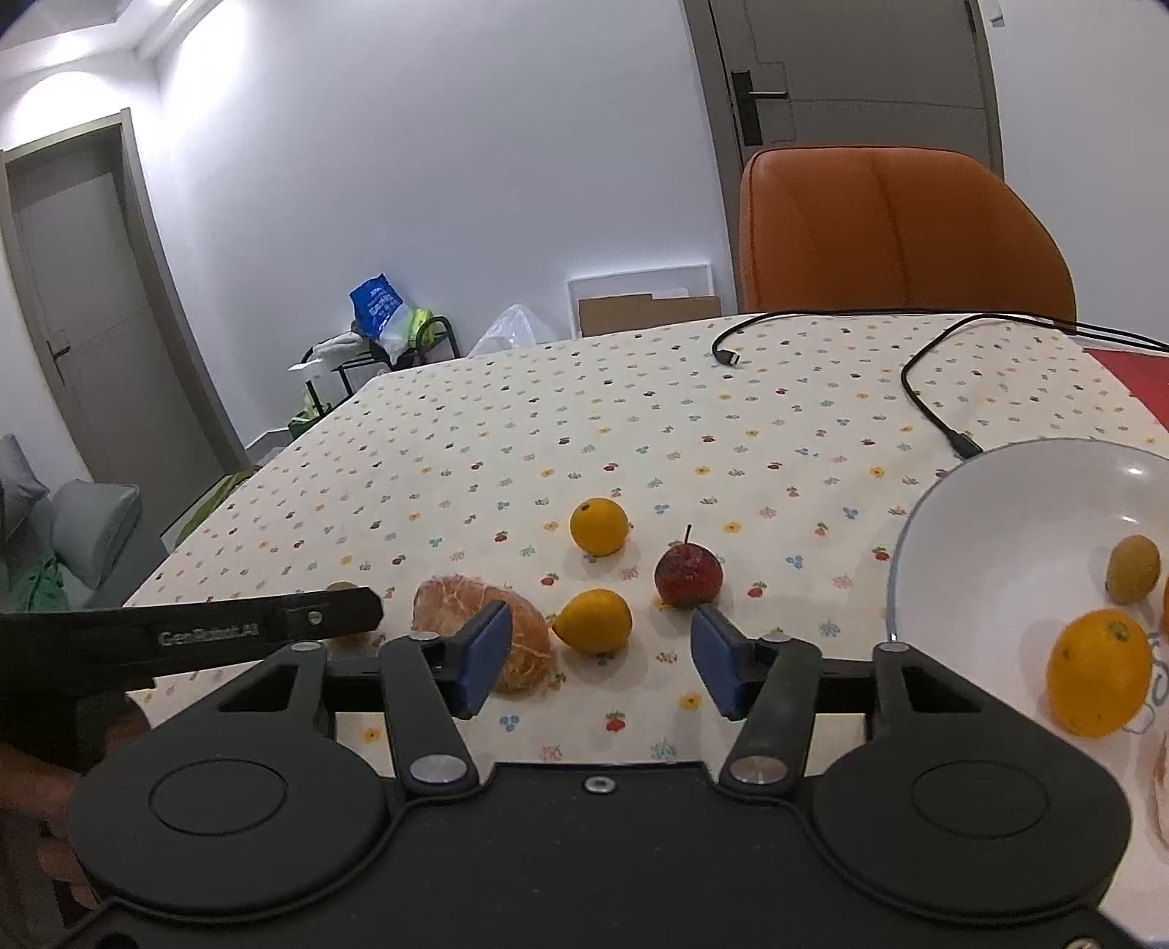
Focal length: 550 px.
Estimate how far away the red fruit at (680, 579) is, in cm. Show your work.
Real size ≈ 2.6 cm
Opposite edges: (660, 596), (713, 553)
Size in pixels = √((713 − 660)² + (596 − 553)²) = 68 px
Depth = focal length × real size ÷ size in pixels = 550 × 2.6 ÷ 68 = 21.0 cm
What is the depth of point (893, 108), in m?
1.102
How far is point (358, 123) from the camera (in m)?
1.474
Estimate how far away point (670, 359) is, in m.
0.421
